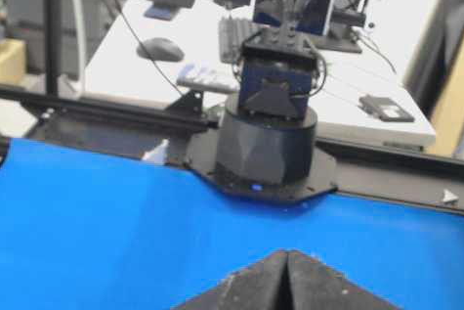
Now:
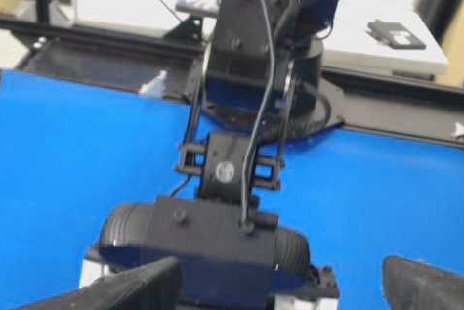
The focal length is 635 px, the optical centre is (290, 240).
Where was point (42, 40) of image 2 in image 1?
[50, 111]
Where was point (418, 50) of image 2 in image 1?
[407, 123]
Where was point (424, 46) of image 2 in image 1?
[413, 119]
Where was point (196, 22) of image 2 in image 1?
[197, 95]
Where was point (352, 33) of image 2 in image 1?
[344, 107]
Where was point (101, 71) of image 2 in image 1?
[105, 140]
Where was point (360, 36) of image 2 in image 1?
[352, 110]
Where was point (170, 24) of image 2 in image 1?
[172, 98]
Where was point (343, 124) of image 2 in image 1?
[336, 190]
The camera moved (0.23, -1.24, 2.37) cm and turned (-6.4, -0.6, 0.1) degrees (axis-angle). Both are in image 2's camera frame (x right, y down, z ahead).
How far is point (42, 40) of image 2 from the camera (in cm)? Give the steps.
In image 1: (50, 111)
Lens distortion: small
Corrected for the turn = (50, 111) rotated by (6.4, 0.6, -0.1) degrees = (50, 36)
Shift in x = 50 − 42 = 8 px, too small to triangulate
Depth ≈ 84.3 cm
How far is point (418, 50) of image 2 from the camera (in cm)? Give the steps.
In image 1: (407, 123)
Lens distortion: small
Corrected for the turn = (407, 123) rotated by (6.4, 0.6, -0.1) degrees = (417, 47)
Shift in y = 47 − 50 = -3 px, too small to triangulate
Depth ≈ 120.9 cm
